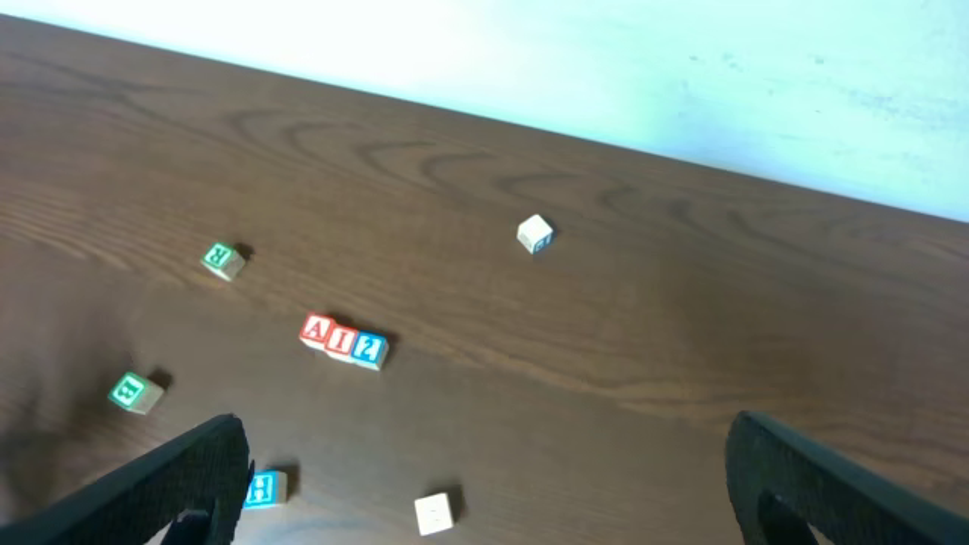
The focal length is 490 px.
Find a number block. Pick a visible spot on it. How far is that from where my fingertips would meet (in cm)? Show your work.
Where the fingertips would meet: pixel (478, 450), depth ~ 9.5 cm
Number block: pixel (223, 262), depth ~ 56.3 cm
Ahead = object depth - fingertip depth = 56.3 - 9.5 = 46.8 cm
Right of the fingertips ~ -29.5 cm
Down from the fingertips ~ -4.4 cm
Total distance = sqrt(ahead**2 + right**2 + down**2) = sqrt(46.8**2 + (-29.5)**2 + (-4.4)**2) = 55.5 cm
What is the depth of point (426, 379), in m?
0.538
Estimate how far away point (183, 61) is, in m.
0.745
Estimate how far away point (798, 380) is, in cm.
53.9
